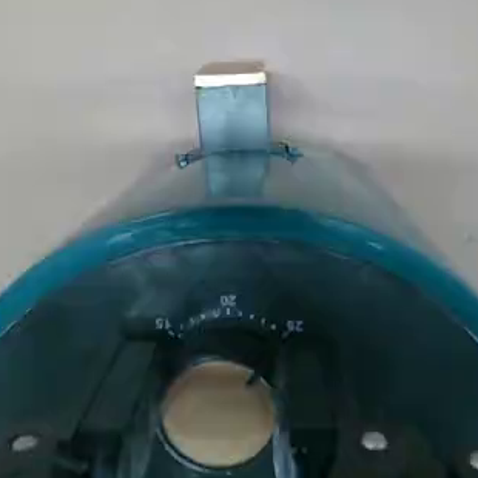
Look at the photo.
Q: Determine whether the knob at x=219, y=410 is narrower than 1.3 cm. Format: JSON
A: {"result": false}
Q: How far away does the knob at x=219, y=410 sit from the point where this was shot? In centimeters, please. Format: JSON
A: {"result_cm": 15.5}
